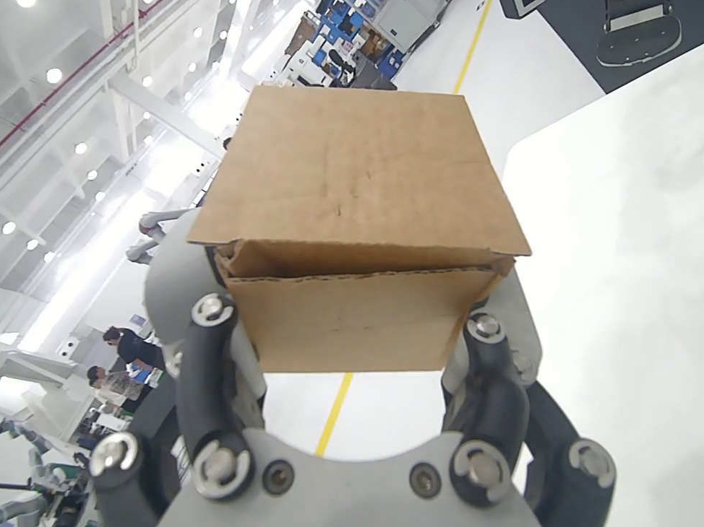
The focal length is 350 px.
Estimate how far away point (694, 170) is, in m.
0.41
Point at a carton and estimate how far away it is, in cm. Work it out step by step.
Location: (352, 214)
Endpoints: (192, 227), (525, 236)
Apparent size = √((525 - 192)² + (236 - 227)²) = 333 px
True size ≈ 8.0 cm
Depth = focal length · true size / apparent size = 350 · 8.0 / 333 = 8.4 cm
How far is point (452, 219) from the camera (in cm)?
8.5
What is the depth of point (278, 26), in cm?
744.3
